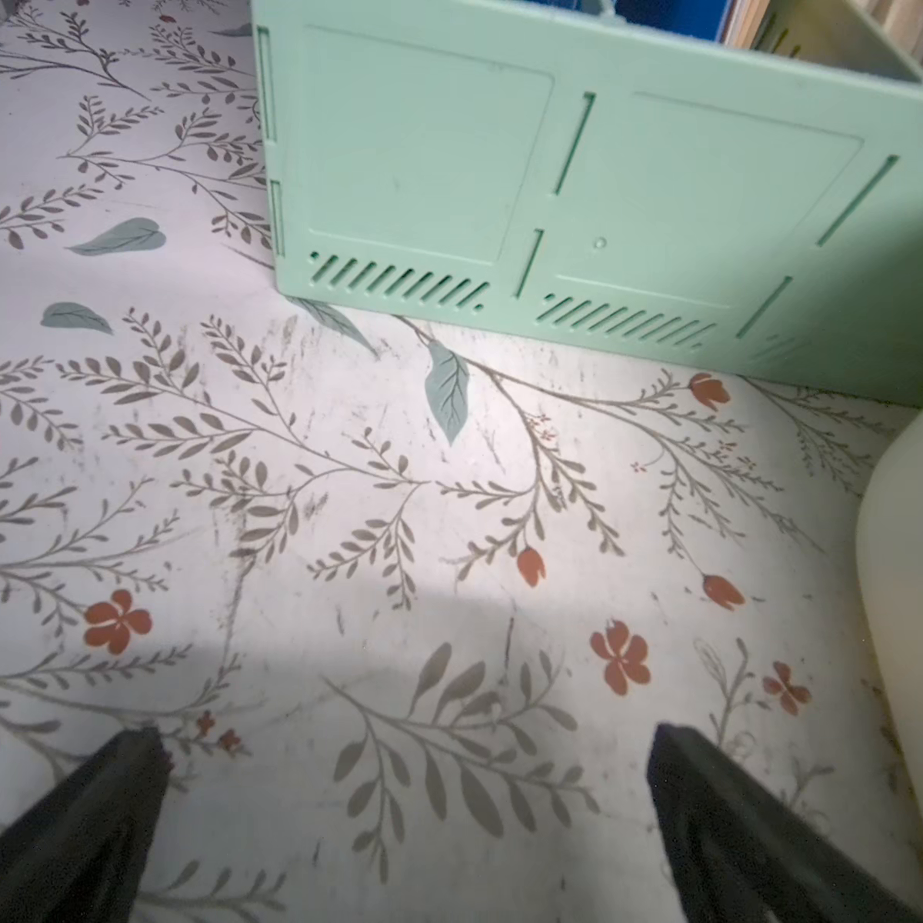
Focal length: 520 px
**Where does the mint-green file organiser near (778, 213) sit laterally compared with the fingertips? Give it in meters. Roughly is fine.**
right 0.11

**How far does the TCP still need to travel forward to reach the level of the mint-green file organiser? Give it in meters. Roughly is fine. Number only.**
0.10

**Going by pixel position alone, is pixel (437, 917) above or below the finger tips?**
below

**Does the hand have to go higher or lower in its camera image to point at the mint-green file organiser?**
up

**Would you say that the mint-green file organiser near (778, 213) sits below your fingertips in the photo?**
no

